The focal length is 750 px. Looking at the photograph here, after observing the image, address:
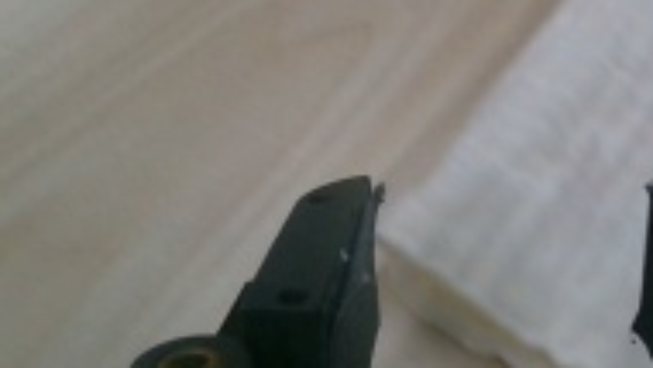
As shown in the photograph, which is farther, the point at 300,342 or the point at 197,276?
the point at 197,276

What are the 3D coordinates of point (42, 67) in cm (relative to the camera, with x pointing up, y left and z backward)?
(2.6, 6.3, -18.0)

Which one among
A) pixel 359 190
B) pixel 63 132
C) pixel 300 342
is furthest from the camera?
pixel 63 132

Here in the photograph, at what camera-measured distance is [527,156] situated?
0.550 feet

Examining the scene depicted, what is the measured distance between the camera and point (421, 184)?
16.5 centimetres

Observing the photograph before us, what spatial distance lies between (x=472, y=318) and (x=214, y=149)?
0.220 feet

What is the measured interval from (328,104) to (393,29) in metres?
0.028

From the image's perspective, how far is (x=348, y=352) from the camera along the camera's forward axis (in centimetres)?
7.9

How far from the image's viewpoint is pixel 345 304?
0.078 metres

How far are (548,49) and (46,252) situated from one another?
123 mm

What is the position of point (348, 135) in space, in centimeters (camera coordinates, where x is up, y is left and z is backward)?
(1.1, -0.6, -17.2)

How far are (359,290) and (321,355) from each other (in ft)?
0.046

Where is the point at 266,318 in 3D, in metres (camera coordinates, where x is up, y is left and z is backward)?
(-0.013, 0.005, -0.073)

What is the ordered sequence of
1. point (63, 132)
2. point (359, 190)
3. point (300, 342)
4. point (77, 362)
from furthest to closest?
point (63, 132), point (77, 362), point (359, 190), point (300, 342)

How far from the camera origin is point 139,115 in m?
0.174

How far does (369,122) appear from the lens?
0.173m

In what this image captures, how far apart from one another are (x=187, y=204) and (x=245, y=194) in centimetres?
1.2

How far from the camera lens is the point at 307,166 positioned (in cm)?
16.8

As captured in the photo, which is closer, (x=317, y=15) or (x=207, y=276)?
(x=207, y=276)

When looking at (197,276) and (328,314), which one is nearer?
(328,314)

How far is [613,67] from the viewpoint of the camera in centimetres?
18.0

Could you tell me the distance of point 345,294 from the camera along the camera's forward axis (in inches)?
3.06

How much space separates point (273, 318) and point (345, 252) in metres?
0.014
